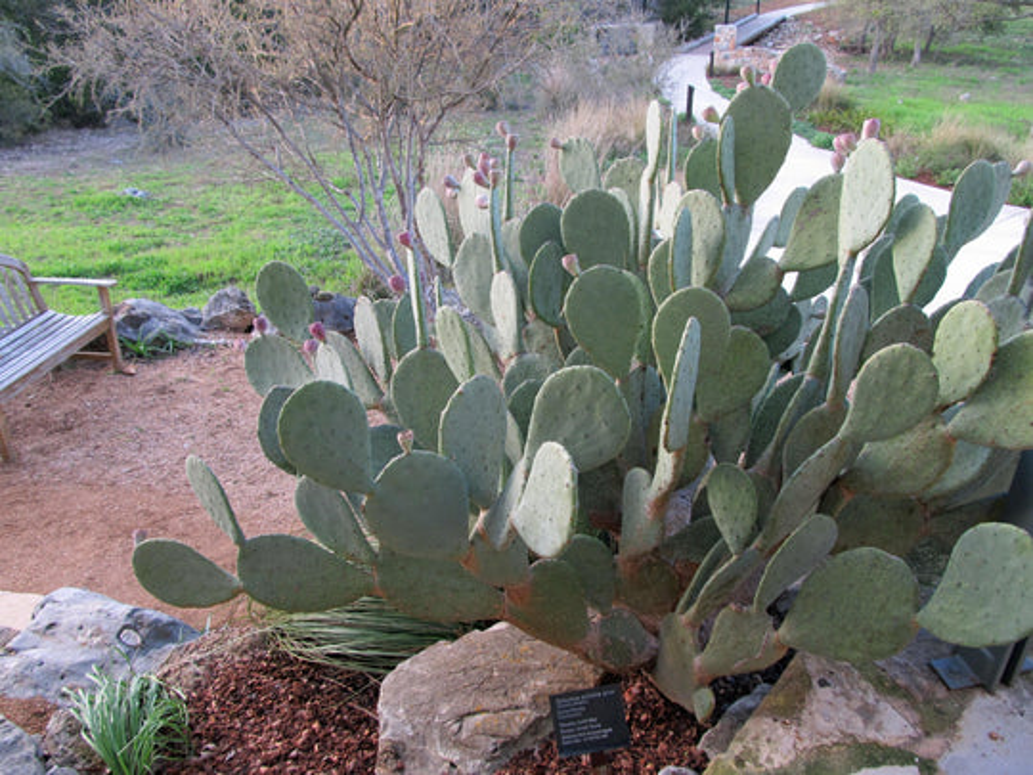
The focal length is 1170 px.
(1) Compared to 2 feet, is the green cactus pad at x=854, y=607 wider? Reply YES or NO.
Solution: NO.
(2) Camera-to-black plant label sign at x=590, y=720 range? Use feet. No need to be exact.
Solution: 7 feet.
